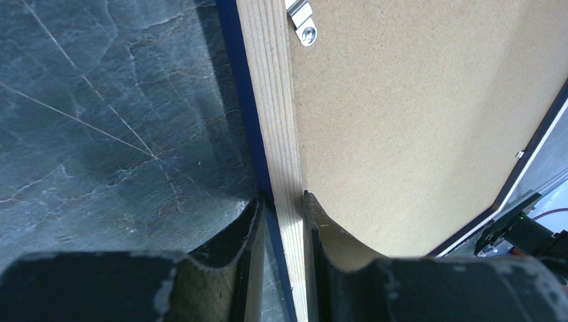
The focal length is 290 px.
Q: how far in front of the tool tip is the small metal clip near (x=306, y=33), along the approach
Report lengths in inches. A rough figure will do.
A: 1 inch
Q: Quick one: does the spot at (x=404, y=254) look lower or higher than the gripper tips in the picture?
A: lower
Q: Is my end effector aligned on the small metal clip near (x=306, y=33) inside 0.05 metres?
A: no
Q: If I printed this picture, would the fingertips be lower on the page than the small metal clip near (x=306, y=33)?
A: yes
